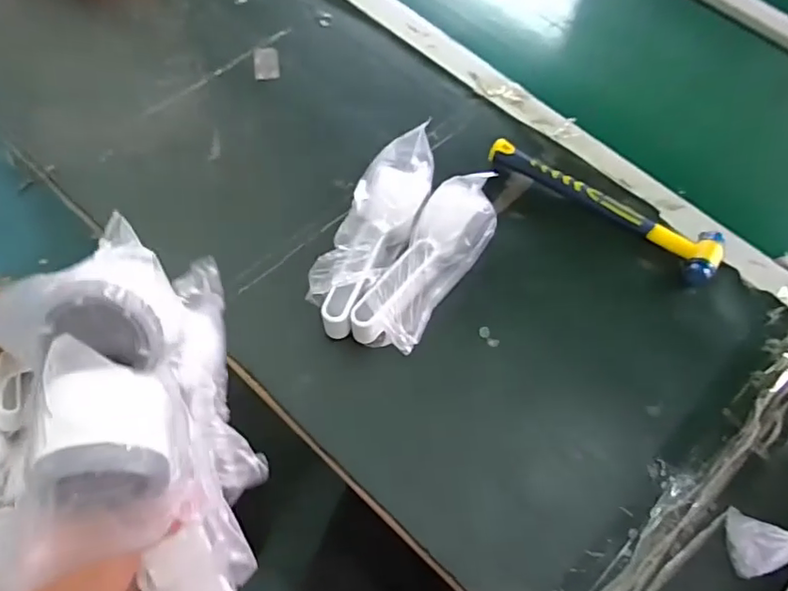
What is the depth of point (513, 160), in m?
0.555
